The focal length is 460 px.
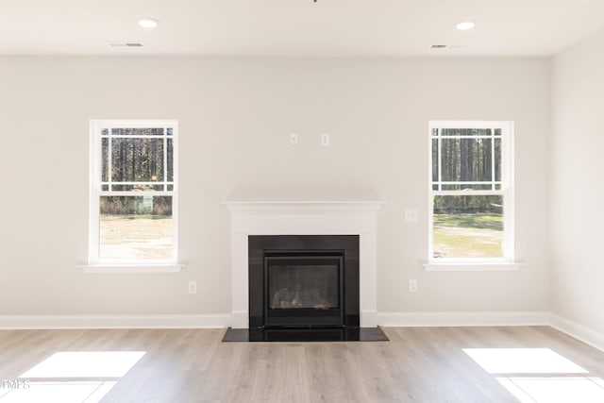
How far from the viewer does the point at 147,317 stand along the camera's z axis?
444 centimetres

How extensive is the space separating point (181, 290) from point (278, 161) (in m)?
1.56

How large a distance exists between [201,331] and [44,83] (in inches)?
110

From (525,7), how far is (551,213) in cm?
212

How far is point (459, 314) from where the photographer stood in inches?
178

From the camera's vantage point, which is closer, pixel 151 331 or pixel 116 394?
pixel 116 394

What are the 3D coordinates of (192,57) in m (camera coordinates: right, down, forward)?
(-1.05, -1.39, 4.46)

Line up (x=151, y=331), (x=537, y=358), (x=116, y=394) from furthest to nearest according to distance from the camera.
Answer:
(x=151, y=331) → (x=537, y=358) → (x=116, y=394)

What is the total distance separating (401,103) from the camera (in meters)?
4.52

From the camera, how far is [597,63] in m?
3.84

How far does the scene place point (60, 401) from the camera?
2.80m

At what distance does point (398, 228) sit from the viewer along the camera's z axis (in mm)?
4523

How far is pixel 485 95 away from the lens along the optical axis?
4.54 meters

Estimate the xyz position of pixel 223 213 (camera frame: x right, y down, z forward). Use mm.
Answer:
(-762, 119, 4473)

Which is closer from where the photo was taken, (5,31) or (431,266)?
(5,31)

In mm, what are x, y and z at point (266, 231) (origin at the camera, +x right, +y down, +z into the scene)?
(-332, 283, 4340)

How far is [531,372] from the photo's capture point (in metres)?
3.26

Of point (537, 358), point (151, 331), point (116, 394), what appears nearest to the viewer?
point (116, 394)

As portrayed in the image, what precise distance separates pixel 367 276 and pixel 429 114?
1686 mm

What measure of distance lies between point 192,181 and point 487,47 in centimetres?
302

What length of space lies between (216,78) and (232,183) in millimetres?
1024

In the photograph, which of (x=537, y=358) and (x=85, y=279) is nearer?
(x=537, y=358)

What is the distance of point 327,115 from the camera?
450 cm
